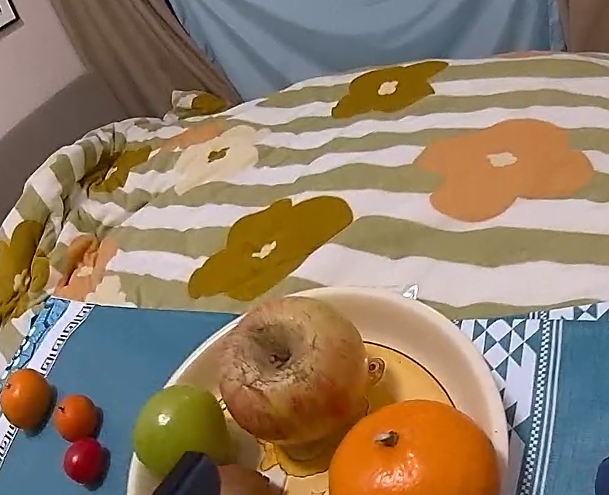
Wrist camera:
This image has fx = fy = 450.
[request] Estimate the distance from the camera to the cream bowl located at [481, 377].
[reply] I'd estimate 17.4 cm.
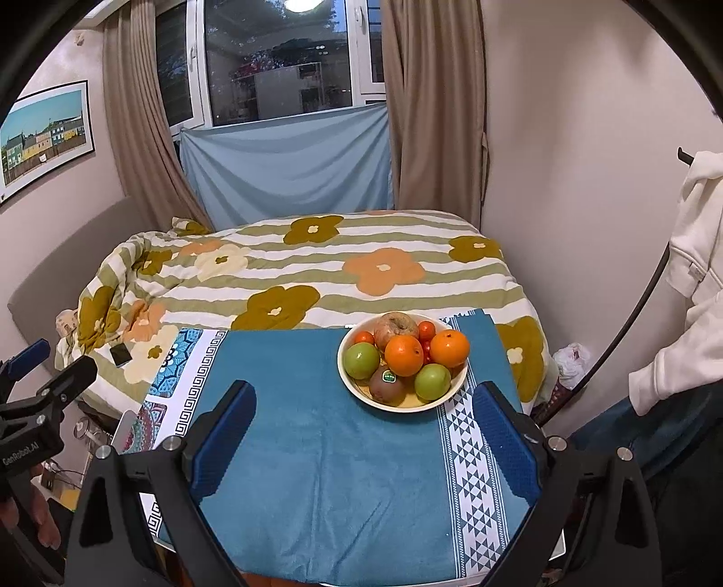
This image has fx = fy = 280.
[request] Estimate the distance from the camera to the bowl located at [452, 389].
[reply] I'd estimate 36.9 cm.
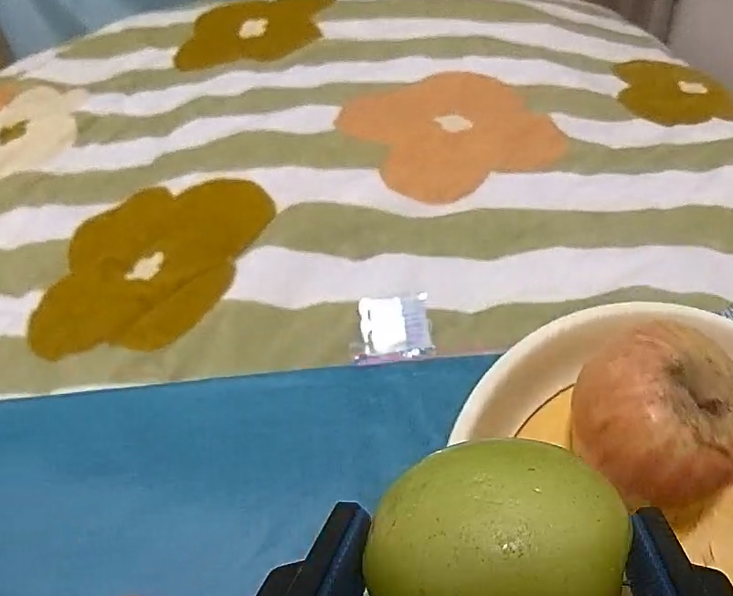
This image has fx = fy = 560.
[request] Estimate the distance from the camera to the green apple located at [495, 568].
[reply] I'd estimate 8.2 cm.
